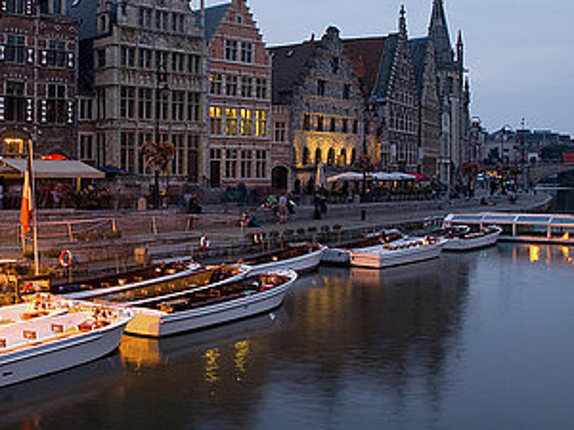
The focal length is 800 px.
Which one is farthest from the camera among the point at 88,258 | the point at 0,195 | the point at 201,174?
the point at 201,174

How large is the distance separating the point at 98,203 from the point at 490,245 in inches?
1019

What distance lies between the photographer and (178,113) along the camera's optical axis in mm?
49441

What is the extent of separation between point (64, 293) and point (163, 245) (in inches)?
349

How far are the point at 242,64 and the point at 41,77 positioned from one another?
1620cm

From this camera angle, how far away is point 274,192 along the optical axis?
55349 mm

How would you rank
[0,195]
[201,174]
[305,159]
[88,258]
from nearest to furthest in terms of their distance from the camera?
[88,258] → [0,195] → [201,174] → [305,159]

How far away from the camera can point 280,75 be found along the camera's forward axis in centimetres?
6260

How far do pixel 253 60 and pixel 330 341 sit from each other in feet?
118

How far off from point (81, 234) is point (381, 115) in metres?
50.1

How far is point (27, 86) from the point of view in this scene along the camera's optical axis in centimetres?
4148

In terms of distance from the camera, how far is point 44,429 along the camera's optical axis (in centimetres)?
1445

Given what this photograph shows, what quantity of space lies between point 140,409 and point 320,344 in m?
7.39

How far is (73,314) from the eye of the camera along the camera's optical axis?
1929cm

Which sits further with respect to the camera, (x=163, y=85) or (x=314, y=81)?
(x=314, y=81)

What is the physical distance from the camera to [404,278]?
35525mm

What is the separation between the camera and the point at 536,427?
1614 centimetres

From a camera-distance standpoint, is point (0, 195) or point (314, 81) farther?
point (314, 81)

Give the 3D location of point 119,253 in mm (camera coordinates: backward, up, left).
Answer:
(-28157, -1368, 5957)

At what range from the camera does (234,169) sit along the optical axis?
54.0 m

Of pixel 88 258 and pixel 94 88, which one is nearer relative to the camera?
pixel 88 258

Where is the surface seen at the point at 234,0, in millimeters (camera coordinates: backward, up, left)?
(-53382, 14463, 3534)

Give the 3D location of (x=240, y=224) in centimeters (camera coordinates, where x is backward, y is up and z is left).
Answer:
(-3873, -45, 228)
